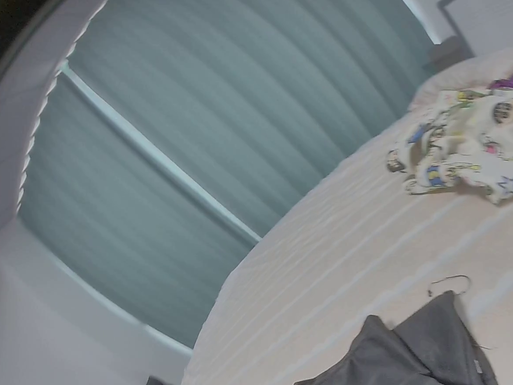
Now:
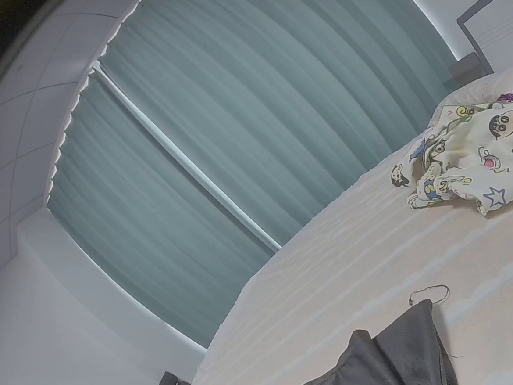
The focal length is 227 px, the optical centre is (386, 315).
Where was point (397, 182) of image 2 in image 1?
[393, 168]
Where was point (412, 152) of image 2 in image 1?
[409, 137]
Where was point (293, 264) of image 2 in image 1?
[279, 257]
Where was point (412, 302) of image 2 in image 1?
[432, 293]
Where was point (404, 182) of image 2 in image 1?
[401, 168]
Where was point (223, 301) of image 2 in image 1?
[203, 300]
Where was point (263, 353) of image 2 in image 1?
[260, 353]
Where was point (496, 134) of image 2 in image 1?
[499, 121]
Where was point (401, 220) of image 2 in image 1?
[400, 207]
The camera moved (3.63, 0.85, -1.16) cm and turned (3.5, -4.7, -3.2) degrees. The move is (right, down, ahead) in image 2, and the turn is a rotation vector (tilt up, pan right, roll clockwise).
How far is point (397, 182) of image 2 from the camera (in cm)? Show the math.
Same point in image 1: (393, 168)
Lens distortion: too large to triangulate
Depth by eye: about 38.6 cm
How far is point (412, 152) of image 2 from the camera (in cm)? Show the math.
Same point in image 1: (409, 137)
Lens distortion: too large to triangulate
Depth by eye: about 34.5 cm
